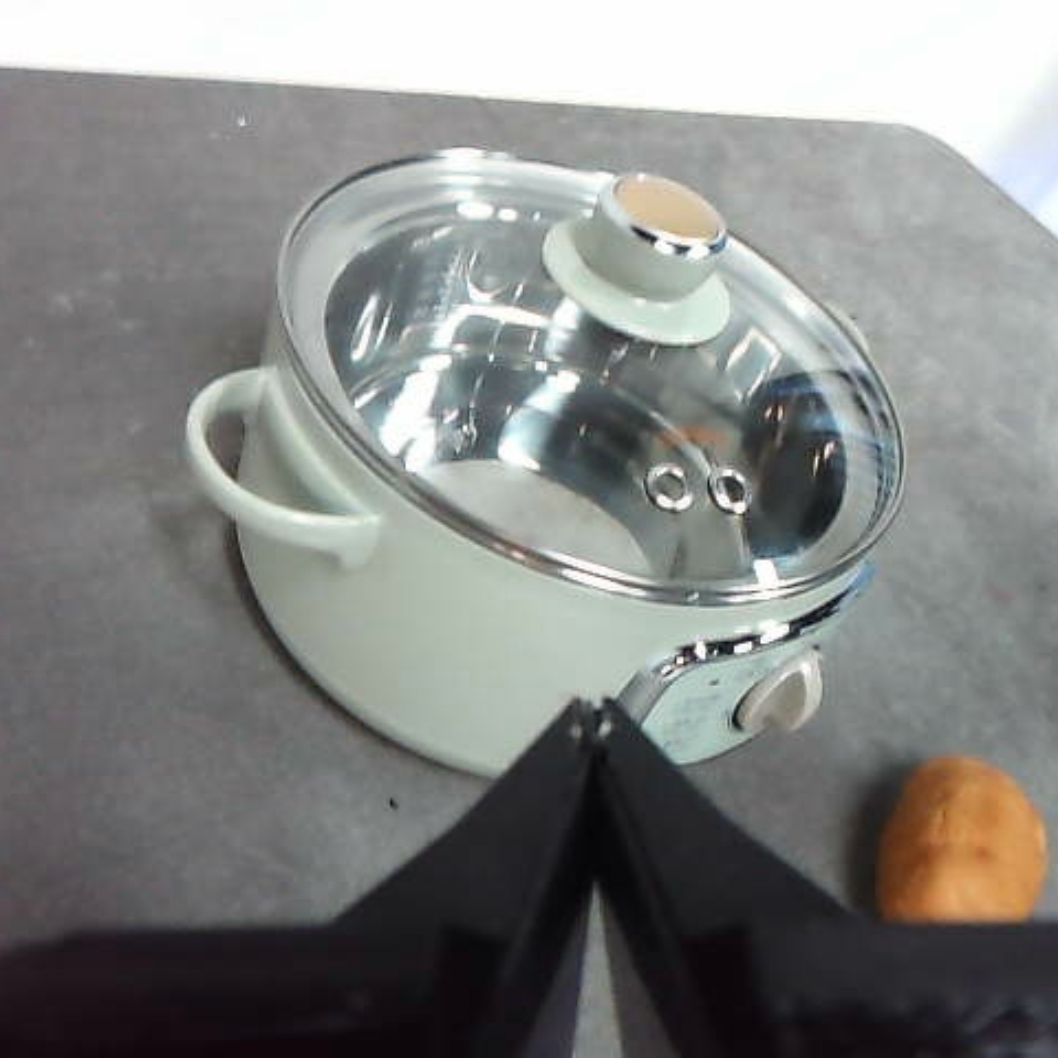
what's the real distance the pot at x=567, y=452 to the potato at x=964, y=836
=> ~23.9 cm.
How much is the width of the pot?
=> ~20.8 cm.
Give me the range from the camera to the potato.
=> ~38.7 cm.
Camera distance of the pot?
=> ~48.2 cm.
